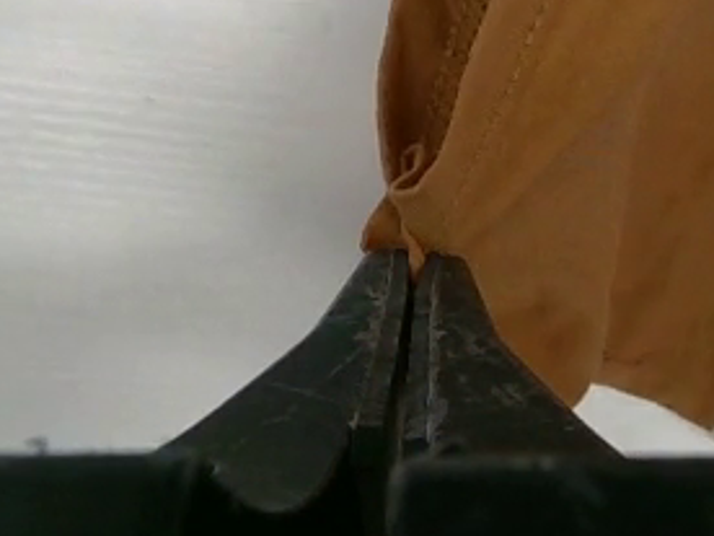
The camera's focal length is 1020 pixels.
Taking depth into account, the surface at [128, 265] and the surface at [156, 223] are 12 mm apart.
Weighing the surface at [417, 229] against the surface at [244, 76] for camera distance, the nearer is the surface at [417, 229].
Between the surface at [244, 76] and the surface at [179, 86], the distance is 15 mm.
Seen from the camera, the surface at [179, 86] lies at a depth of 239 mm.
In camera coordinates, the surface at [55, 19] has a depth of 236 mm.
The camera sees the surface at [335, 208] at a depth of 245 mm.
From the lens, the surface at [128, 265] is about 247 mm away.
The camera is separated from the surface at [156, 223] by 245 mm.
